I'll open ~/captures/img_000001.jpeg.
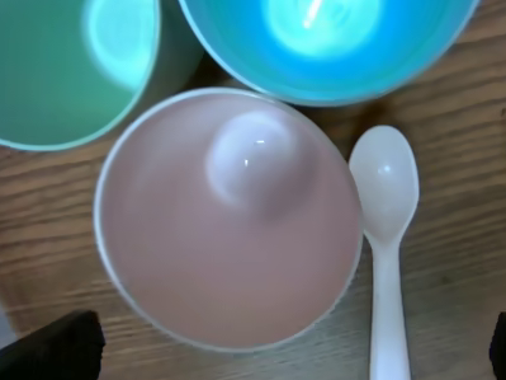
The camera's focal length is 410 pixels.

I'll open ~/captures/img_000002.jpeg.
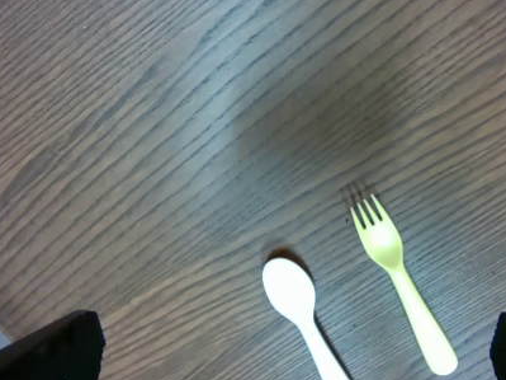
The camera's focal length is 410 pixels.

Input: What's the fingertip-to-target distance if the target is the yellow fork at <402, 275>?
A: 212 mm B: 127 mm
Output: A
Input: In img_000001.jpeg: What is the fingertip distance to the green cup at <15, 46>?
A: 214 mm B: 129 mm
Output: B
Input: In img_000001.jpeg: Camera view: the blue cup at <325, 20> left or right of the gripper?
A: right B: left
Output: A
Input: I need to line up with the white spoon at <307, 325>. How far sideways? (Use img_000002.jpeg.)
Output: 11 mm right
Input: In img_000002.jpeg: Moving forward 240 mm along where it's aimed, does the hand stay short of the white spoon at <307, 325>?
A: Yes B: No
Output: B
